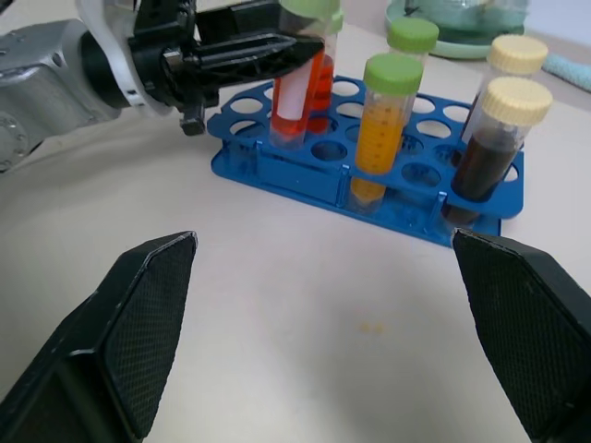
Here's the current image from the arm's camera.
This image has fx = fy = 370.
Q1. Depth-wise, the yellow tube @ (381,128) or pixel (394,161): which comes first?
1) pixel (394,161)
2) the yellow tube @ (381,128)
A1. 2) the yellow tube @ (381,128)

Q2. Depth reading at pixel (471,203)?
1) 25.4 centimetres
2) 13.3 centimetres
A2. 1) 25.4 centimetres

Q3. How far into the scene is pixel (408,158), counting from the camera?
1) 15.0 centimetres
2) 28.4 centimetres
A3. 2) 28.4 centimetres

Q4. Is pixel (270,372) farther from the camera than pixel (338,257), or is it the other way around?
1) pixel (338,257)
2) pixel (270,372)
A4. 1) pixel (338,257)

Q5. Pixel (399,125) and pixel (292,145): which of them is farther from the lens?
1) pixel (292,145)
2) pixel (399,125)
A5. 1) pixel (292,145)

